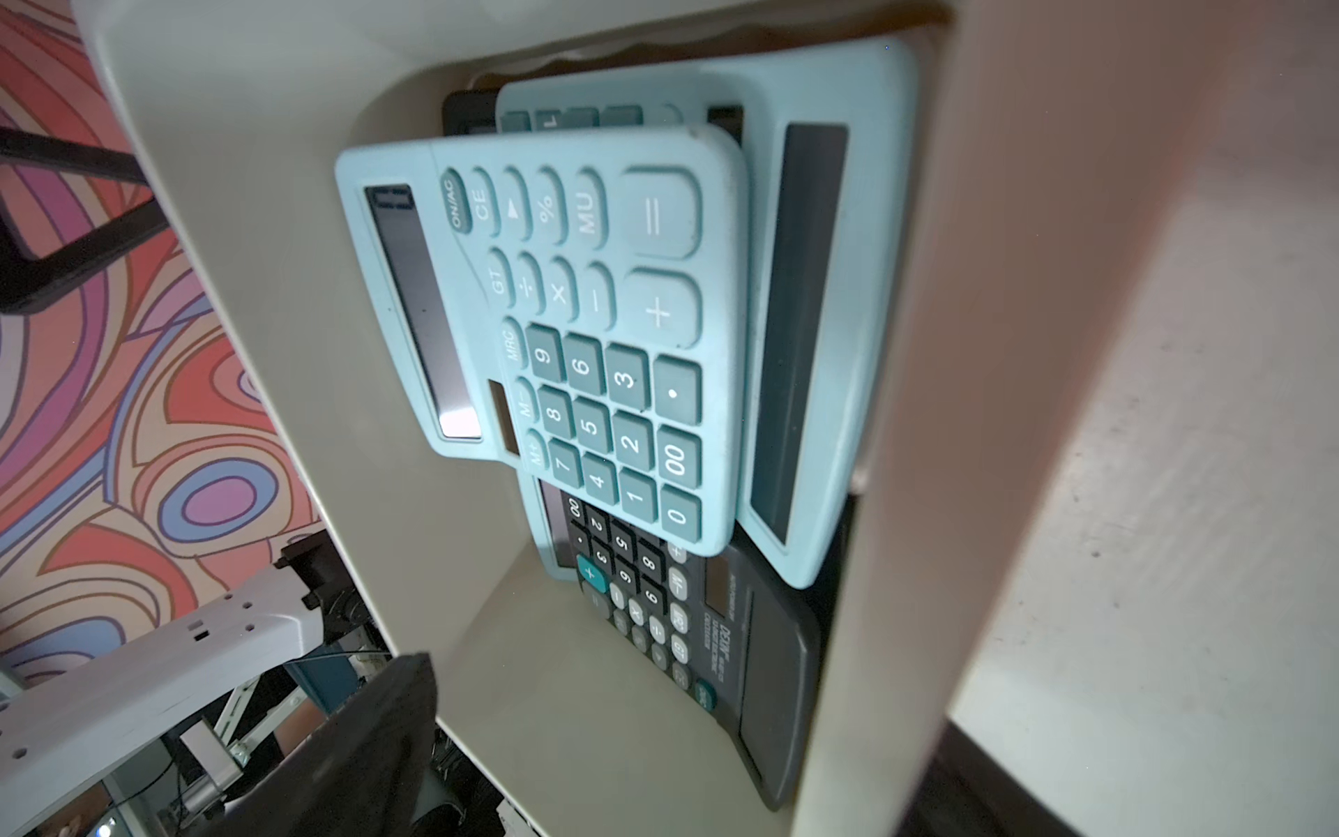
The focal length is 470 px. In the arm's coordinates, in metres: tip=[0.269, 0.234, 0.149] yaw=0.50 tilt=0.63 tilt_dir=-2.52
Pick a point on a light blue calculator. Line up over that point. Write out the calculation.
Light blue calculator: at (630, 266)
Where the gripper would land: (768, 519)
Offset right in the image ≈ -0.043 m
Offset up in the image ≈ 0.062 m
Image right, in the arm's axes = (cos(yaw), sin(yaw)) = (cos(0.50), sin(0.50)) = (0.878, 0.479)
Image up, in the arm's axes = (-sin(yaw), cos(yaw)) = (-0.479, 0.878)
Move = offset right × image right + offset up × image up = -0.043 × (0.878, 0.479) + 0.062 × (-0.479, 0.878) = (-0.067, 0.034) m
New position = tip + move = (0.269, 0.234) + (-0.067, 0.034) = (0.202, 0.268) m
Distance to move = √((-0.067)² + 0.034²) = 0.075 m
Lined up to begin with (within 0.02 m)? 0.075 ≥ 0.02, so no
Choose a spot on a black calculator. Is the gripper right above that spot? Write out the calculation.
Black calculator: at (713, 617)
Where the gripper would land: (768, 519)
Offset right in the image ≈ -0.016 m
Offset up in the image ≈ -0.059 m
Image right, in the arm's axes = (cos(yaw), sin(yaw)) = (cos(0.50), sin(0.50)) = (0.878, 0.479)
Image up, in the arm's axes = (-sin(yaw), cos(yaw)) = (-0.479, 0.878)
Move = offset right × image right + offset up × image up = -0.016 × (0.878, 0.479) + (-0.059) × (-0.479, 0.878) = (0.014, -0.059) m
New position = tip + move = (0.269, 0.234) + (0.014, -0.059) = (0.283, 0.175) m
Distance to move = √(0.014² + (-0.059)²) = 0.061 m
Lined up (within 0.02 m)? 0.061 ≥ 0.02, so no
